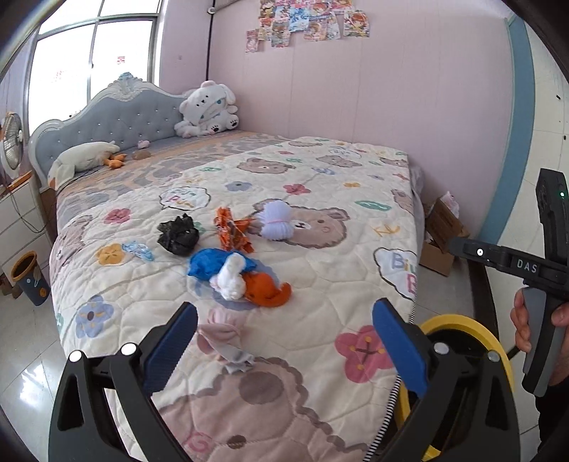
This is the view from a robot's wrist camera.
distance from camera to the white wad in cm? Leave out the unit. 24.3
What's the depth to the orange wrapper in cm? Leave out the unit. 37.3
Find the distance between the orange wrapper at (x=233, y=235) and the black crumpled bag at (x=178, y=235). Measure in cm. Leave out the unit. 9.8
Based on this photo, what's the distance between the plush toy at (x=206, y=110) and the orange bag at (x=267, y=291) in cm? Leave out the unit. 216.1
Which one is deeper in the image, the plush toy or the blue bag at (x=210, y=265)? plush toy
